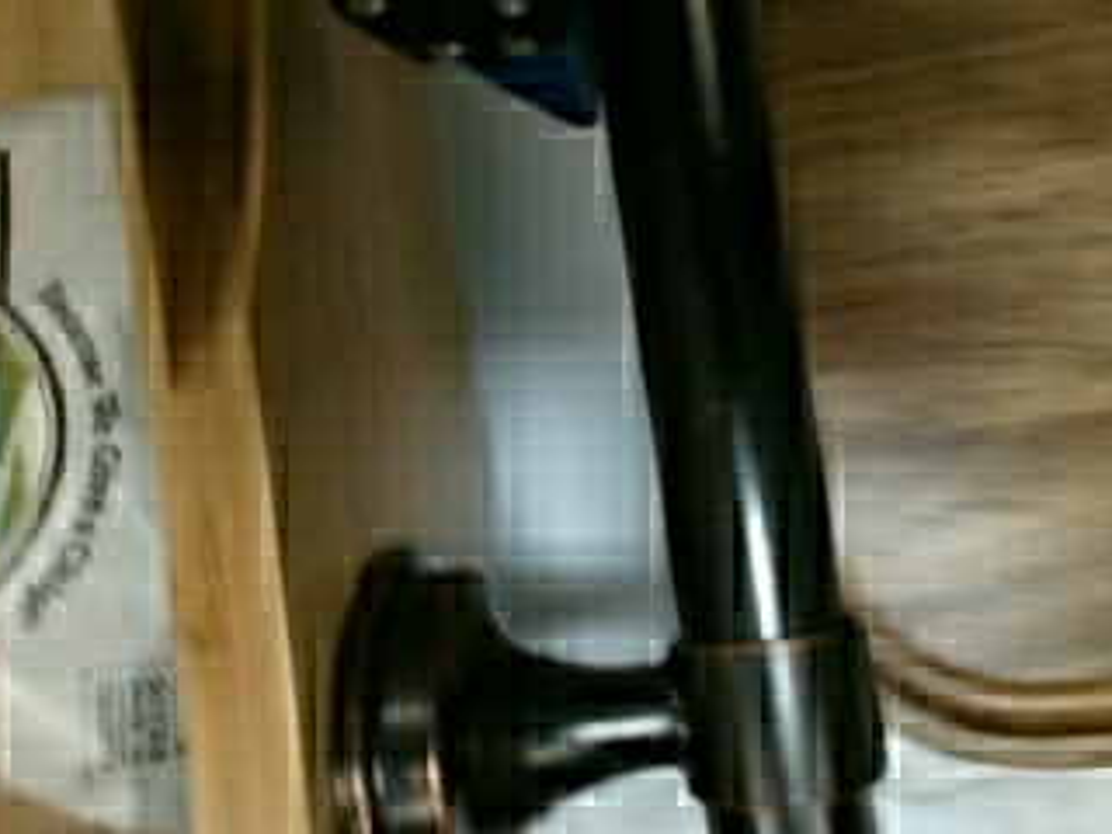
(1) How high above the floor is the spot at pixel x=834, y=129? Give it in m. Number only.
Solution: 0.000
